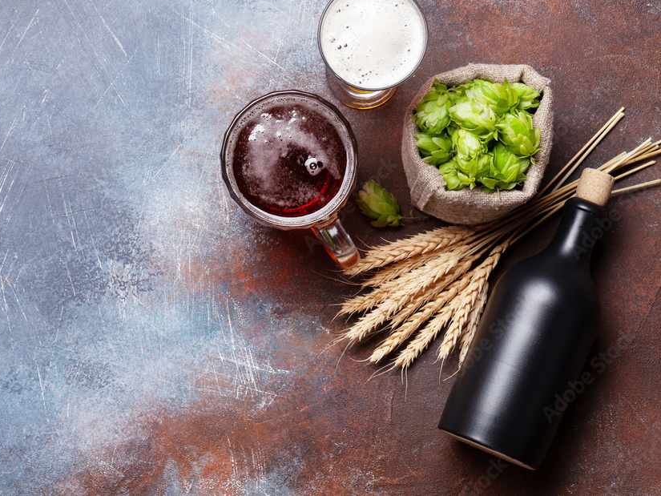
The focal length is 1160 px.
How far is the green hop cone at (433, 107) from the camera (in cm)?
82.4
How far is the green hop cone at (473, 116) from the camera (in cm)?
81.1
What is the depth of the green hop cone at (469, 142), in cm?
80.9
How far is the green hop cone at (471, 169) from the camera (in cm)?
81.1
